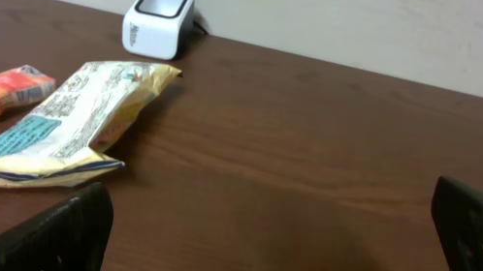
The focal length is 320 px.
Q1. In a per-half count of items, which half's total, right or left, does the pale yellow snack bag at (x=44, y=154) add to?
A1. left

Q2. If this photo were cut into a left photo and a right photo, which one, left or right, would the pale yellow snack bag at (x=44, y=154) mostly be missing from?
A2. right

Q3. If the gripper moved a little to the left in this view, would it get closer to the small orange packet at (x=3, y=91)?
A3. yes

